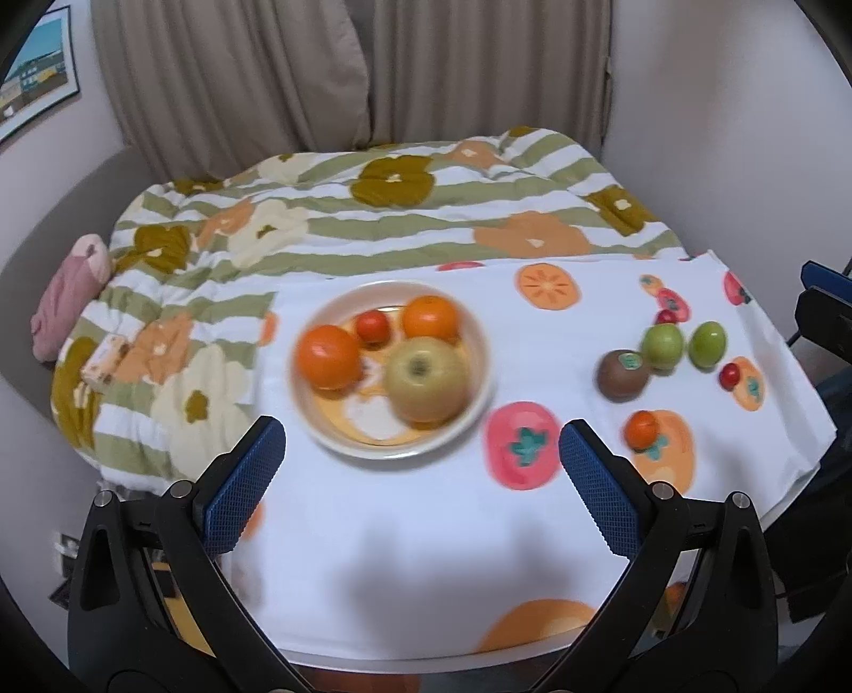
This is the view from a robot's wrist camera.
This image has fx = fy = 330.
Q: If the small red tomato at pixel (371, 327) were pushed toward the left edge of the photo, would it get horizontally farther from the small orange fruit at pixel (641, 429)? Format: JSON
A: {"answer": "yes"}
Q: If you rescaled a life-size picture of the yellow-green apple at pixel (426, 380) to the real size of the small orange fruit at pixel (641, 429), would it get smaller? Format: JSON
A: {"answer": "yes"}
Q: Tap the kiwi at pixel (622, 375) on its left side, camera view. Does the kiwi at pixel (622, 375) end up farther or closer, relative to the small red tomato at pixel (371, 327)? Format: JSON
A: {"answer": "farther"}
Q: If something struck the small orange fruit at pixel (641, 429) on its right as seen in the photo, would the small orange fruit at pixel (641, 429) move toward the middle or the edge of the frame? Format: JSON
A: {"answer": "the middle"}
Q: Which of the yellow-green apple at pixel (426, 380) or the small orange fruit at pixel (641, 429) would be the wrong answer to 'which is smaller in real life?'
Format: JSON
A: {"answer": "the yellow-green apple"}
